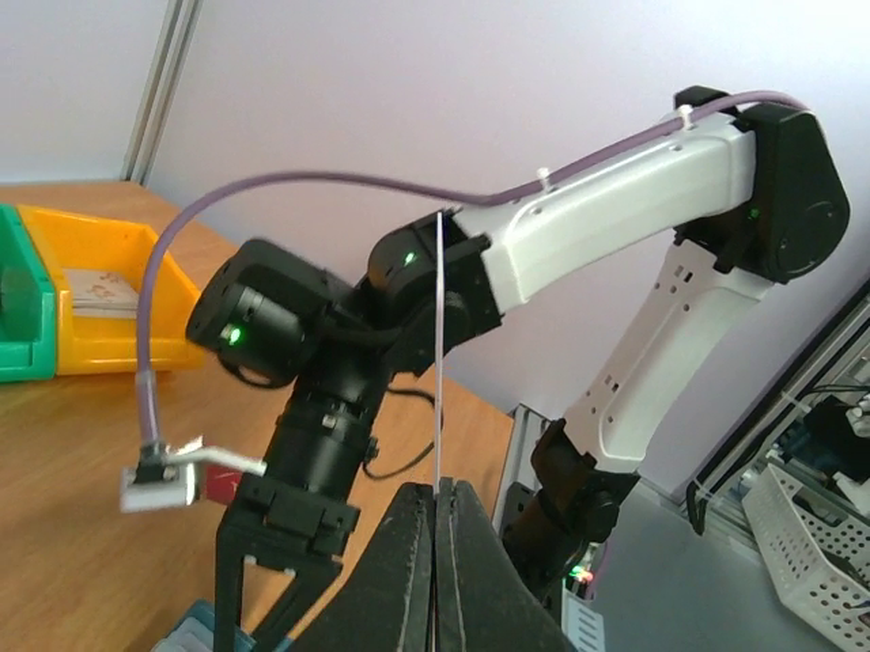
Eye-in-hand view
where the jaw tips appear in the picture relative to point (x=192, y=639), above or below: Above.
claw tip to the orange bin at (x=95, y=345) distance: 0.430m.
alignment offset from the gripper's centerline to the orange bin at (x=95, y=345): Left: 0.277m; down: 0.132m.
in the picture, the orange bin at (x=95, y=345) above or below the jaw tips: Above.
